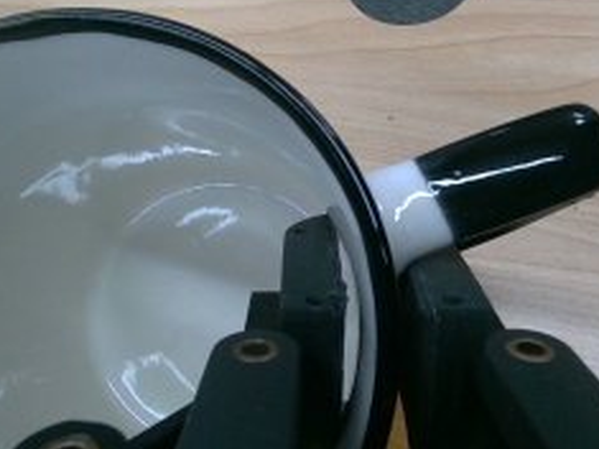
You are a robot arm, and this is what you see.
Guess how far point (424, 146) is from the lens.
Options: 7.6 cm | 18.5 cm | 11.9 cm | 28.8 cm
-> 18.5 cm
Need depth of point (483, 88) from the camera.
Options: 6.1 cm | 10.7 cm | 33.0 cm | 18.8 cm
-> 18.8 cm
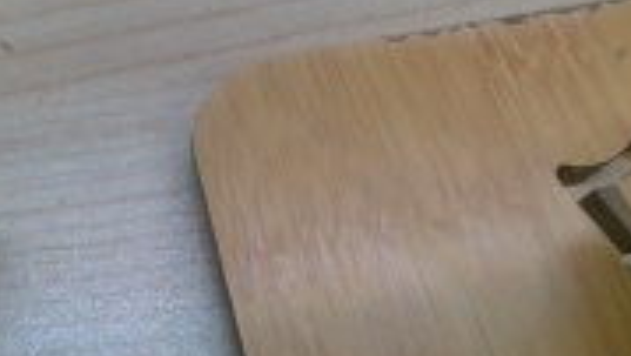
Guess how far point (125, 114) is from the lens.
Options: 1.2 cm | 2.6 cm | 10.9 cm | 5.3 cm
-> 10.9 cm
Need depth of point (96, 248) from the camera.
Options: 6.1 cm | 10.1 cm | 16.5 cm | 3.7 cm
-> 10.1 cm
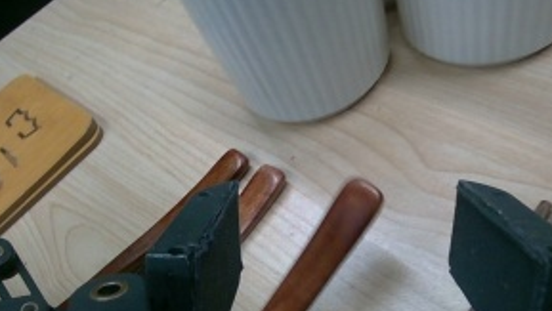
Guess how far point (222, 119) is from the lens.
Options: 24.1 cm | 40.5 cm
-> 24.1 cm
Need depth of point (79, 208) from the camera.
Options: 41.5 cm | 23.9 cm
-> 23.9 cm
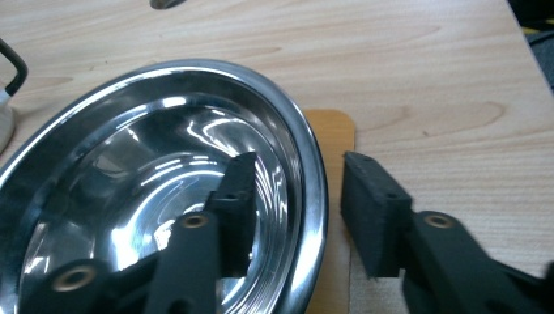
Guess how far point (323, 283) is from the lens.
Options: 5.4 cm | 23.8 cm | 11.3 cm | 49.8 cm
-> 11.3 cm
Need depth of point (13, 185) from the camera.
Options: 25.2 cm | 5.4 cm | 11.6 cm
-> 11.6 cm
